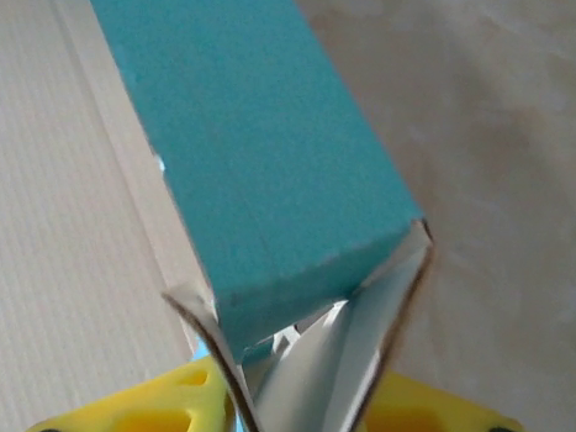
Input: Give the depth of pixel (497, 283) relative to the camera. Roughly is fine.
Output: roughly 7 in
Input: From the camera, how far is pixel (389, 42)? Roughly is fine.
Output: roughly 9 in
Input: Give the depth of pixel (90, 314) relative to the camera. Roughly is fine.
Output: roughly 7 in
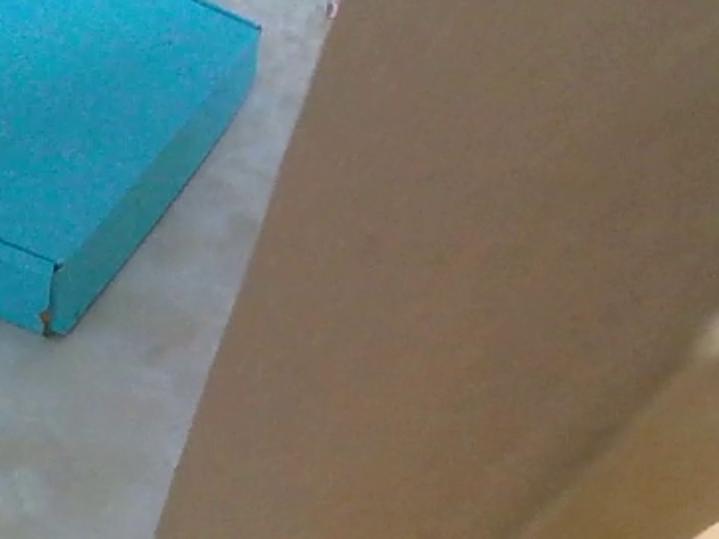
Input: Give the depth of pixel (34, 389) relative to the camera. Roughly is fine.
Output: roughly 9 in
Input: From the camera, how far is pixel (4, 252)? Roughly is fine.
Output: roughly 9 in
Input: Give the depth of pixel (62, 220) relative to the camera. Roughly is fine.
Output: roughly 10 in
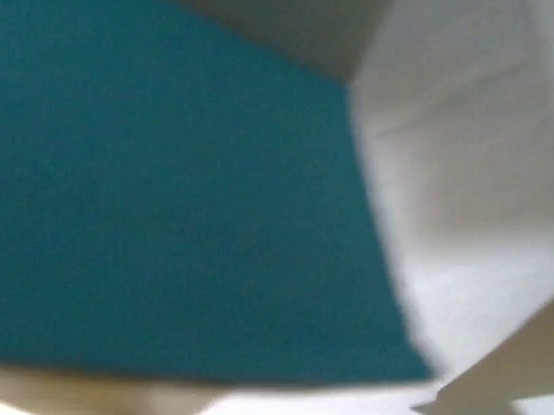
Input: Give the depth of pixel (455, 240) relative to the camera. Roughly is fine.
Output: roughly 5 in
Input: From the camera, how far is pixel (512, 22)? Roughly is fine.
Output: roughly 6 in
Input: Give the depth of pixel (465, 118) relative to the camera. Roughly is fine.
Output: roughly 6 in
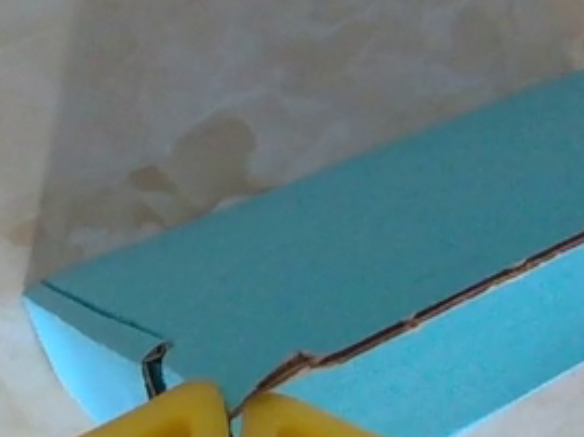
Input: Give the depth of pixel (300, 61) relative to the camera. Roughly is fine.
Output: roughly 10 in
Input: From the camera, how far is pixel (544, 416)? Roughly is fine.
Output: roughly 12 in
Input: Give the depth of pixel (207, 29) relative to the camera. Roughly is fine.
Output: roughly 10 in
